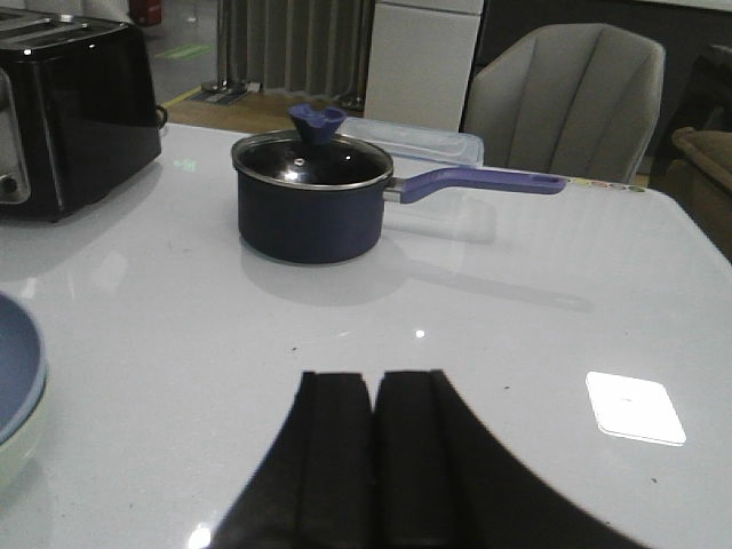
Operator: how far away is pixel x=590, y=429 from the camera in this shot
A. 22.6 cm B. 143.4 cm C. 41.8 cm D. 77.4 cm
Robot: C
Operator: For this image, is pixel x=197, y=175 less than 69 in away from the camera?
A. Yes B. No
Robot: A
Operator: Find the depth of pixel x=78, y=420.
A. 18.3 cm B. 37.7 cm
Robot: B
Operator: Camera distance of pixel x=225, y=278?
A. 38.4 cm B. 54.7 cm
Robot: B
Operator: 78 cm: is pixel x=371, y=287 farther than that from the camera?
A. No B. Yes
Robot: A
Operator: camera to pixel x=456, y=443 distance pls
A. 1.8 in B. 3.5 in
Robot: B
